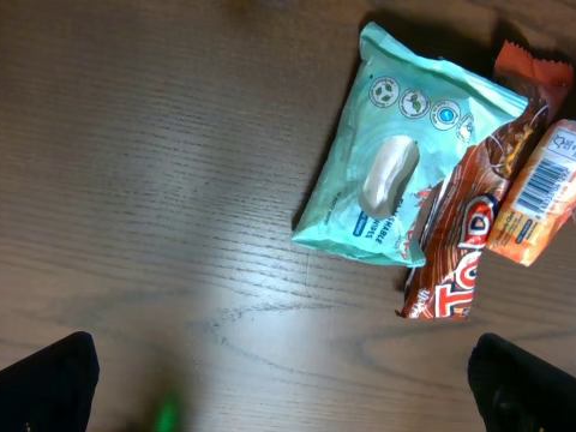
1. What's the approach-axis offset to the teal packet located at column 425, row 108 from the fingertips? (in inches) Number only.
4.4
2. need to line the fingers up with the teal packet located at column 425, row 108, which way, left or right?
right
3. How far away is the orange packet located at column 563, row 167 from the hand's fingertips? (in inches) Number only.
7.5
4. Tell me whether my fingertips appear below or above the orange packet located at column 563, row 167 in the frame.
below
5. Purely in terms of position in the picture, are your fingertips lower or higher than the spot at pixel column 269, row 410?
higher
